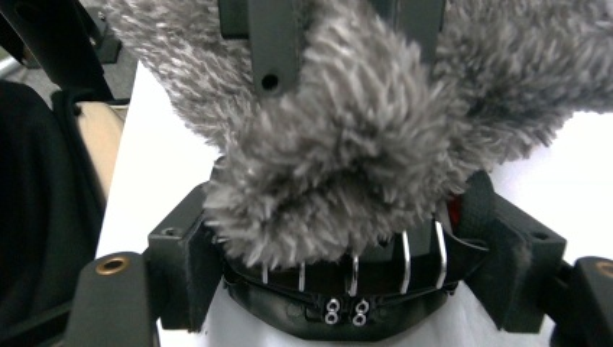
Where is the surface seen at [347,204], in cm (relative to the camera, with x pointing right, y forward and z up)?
(0.7, 5.0, -0.5)

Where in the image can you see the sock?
(340,165)

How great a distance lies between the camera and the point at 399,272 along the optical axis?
62 millimetres

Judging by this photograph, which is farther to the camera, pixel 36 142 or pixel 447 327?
pixel 36 142

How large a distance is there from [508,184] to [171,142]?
12.8 cm

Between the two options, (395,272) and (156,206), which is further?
(156,206)

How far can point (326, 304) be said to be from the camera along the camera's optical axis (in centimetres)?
6.9

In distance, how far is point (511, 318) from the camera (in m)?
0.061

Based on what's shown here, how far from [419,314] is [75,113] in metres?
0.292

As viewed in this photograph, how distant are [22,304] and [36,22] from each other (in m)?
0.298

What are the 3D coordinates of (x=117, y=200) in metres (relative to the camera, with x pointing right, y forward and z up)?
(-0.068, 0.113, -0.010)

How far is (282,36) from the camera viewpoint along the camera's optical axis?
49 millimetres

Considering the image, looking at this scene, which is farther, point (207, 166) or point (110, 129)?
point (110, 129)

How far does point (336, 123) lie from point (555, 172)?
112mm

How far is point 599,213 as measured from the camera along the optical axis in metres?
0.107

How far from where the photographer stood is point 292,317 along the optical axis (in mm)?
74

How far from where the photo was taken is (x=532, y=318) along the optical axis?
6.0cm

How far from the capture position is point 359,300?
7.0cm
